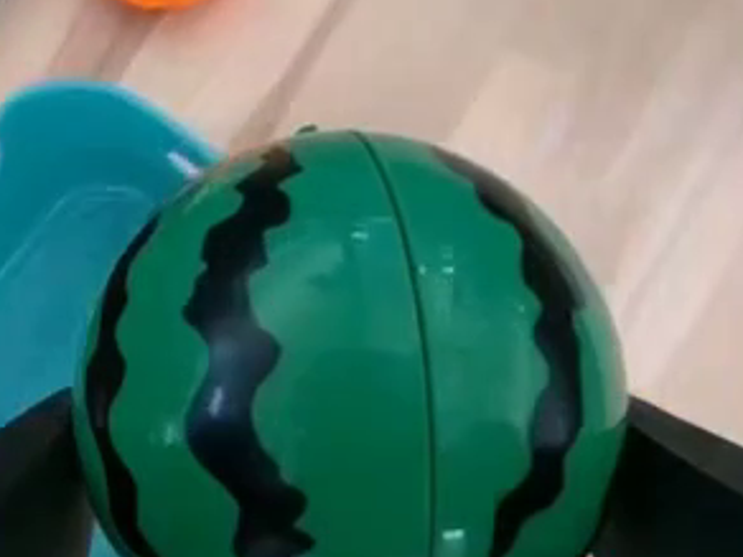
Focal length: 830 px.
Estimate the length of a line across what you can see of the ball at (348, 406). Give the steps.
True size ≈ 5.0 cm
Edges: (89, 330), (609, 483)
Apparent size = √((609 - 89)² + (483 - 330)²) = 542 px
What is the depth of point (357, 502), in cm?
6.6
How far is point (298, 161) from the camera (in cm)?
7.8
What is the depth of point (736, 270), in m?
0.245
